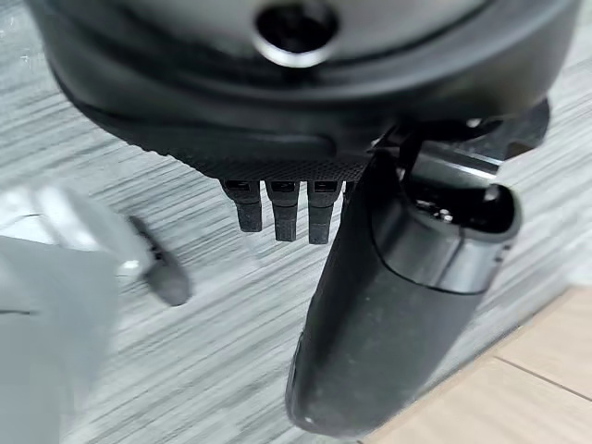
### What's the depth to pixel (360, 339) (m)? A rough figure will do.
0.07

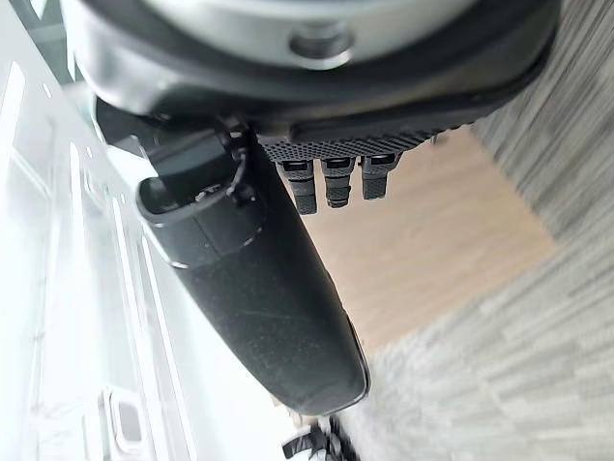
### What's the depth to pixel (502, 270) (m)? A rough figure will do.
0.65

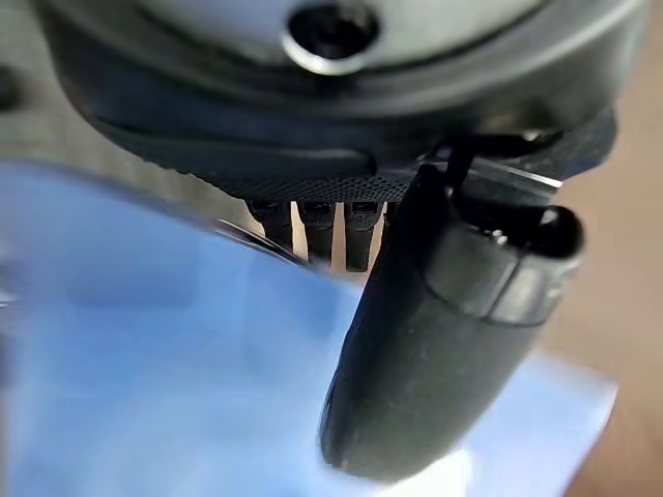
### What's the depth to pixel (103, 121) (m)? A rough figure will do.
0.05

